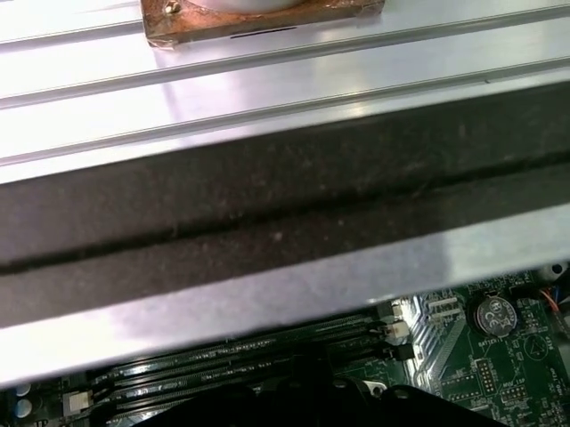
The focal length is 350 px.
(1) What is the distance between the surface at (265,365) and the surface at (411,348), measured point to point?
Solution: 6.8 centimeters
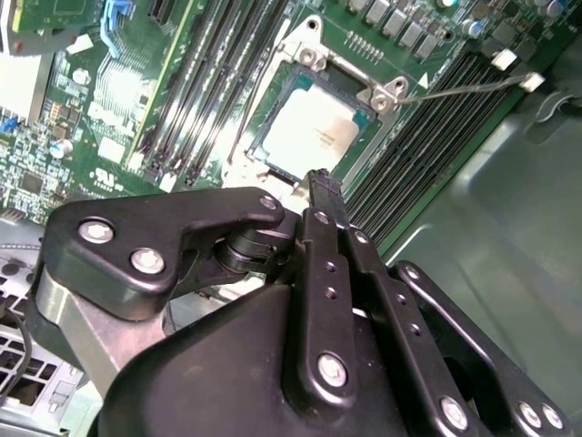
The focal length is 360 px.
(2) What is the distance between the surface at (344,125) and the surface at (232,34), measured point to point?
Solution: 7.3 centimeters
